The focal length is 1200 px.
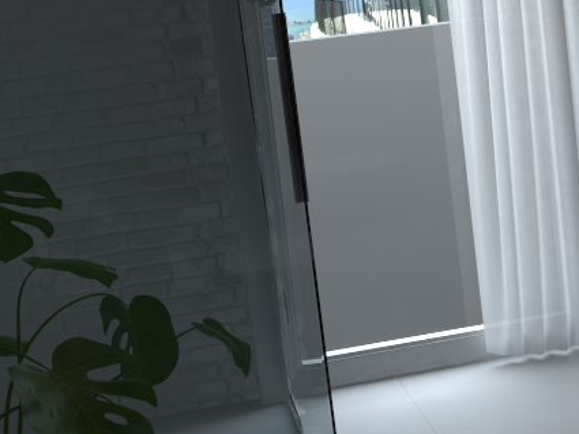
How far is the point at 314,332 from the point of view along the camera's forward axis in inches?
111

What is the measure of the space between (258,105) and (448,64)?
57.6 inches

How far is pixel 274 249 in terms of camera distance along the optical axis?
2.79m

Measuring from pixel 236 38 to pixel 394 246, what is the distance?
62.0 inches

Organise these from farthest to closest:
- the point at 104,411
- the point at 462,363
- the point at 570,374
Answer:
the point at 462,363 > the point at 570,374 > the point at 104,411

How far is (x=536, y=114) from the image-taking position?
3.99 m

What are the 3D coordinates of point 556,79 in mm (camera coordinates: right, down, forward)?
(897, -462, 3968)

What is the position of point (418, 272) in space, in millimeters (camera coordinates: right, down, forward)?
(447, 192, 4140)

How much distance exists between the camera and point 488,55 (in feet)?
13.0

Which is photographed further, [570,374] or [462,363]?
[462,363]

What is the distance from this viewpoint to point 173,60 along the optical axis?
270cm

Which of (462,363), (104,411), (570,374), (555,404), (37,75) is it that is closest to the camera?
(104,411)

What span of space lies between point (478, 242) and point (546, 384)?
527 millimetres

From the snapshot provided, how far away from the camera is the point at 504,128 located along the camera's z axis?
3.95m

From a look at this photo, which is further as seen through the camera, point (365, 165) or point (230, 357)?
point (365, 165)

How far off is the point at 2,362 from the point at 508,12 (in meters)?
2.03

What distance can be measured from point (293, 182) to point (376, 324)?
4.85 feet

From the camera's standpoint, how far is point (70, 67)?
8.77 ft

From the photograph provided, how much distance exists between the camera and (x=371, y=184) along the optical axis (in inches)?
160

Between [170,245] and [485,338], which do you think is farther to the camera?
[485,338]

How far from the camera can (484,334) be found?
4141 mm

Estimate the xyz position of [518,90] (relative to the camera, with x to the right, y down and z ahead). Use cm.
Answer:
(76, -42, 394)

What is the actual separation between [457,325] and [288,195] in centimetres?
159
